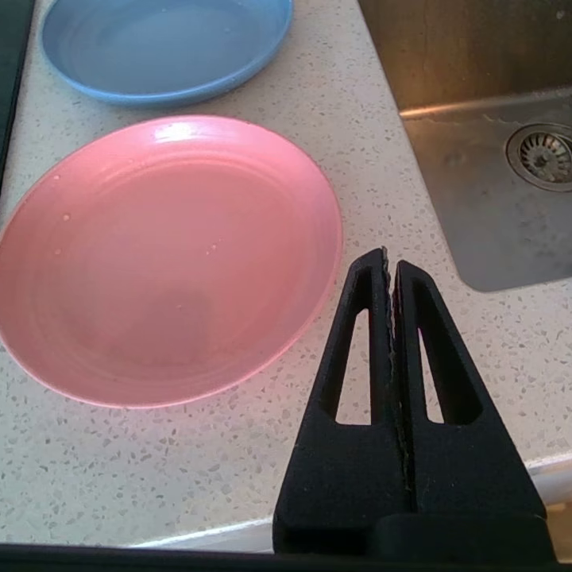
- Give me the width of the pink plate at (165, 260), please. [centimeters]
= 19.7
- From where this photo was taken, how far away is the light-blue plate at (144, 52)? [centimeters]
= 42.3
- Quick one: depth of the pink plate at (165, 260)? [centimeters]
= 31.5
